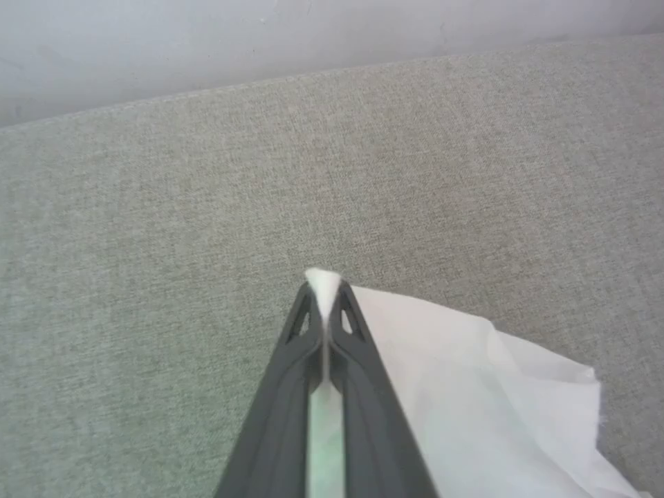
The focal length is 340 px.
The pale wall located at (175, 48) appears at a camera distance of 26 cm.
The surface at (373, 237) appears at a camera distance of 15 cm.
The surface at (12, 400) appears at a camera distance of 12 cm.
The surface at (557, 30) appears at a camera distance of 30 cm.
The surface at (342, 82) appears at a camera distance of 18 cm.
